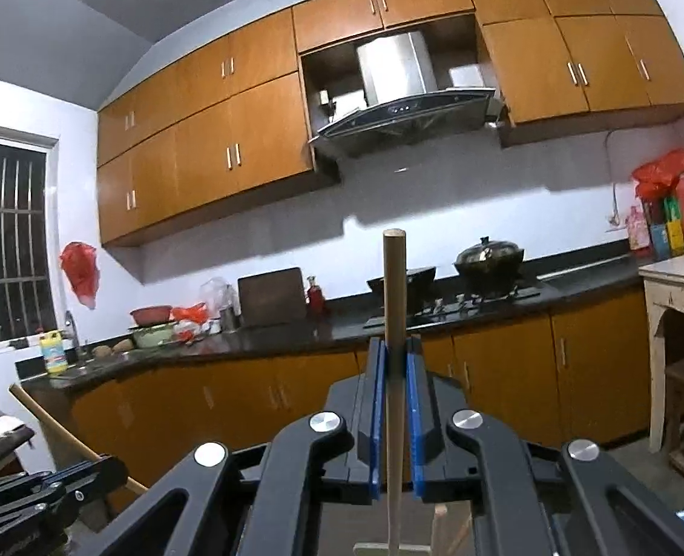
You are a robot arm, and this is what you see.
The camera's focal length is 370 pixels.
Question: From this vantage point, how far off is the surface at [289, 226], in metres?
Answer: 2.134 metres

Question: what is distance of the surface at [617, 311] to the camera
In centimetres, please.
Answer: 112.7 centimetres

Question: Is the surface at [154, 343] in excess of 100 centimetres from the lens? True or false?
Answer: true

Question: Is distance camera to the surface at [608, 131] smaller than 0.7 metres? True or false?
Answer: false

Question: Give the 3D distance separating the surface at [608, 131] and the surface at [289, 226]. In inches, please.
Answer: 74.7 inches

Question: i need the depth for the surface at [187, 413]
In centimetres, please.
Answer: 176.4 centimetres

